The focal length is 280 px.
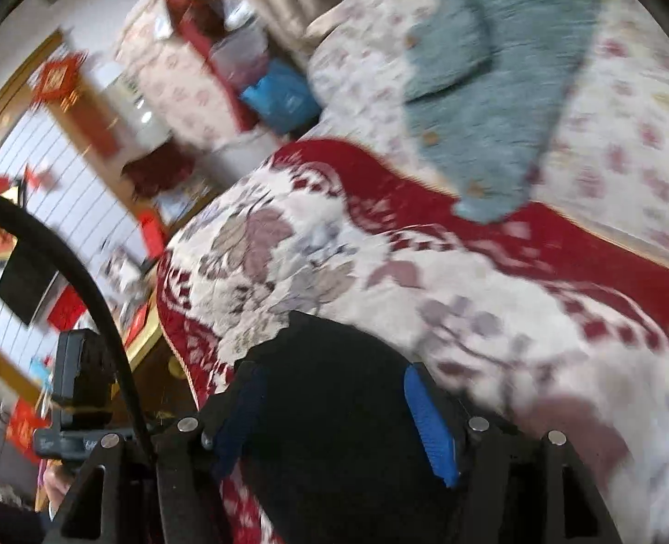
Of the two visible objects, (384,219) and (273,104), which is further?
(273,104)

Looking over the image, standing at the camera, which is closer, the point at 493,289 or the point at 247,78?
the point at 493,289

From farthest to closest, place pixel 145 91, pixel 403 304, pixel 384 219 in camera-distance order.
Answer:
1. pixel 145 91
2. pixel 384 219
3. pixel 403 304

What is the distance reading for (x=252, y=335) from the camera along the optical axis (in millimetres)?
362

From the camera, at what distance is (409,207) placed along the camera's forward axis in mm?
446

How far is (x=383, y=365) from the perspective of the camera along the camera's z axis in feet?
0.616

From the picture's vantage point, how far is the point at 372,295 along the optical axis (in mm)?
310

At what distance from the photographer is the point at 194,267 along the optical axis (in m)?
0.472

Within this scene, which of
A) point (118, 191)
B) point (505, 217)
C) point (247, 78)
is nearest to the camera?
point (505, 217)

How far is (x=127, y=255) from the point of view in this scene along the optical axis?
153.6 cm

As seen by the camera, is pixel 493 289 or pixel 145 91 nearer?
pixel 493 289

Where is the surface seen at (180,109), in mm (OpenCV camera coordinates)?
(-803, -887, 1163)

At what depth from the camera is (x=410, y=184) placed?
0.467 m

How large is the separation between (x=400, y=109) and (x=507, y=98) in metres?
0.228

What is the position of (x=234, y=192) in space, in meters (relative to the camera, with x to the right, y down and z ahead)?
(-0.232, -0.188, 0.619)

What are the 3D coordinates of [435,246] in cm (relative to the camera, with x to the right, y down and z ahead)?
(12.1, -3.1, 32.4)

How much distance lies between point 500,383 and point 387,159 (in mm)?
453

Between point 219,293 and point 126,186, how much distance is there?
1.571 m

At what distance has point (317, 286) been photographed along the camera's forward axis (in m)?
0.383

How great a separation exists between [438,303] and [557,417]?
0.140 metres

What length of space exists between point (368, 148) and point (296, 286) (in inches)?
12.17

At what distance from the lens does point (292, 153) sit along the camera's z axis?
0.614 m

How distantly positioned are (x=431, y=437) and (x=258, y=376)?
0.069 meters
